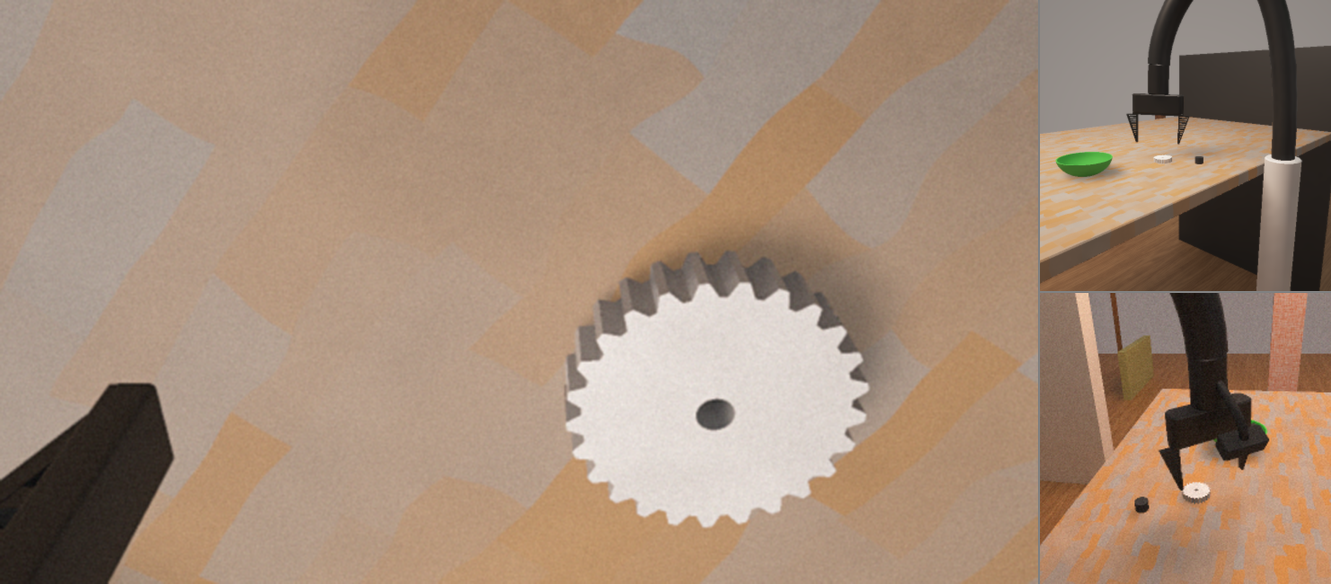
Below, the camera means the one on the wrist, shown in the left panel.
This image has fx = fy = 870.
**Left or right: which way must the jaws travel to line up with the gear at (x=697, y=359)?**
right

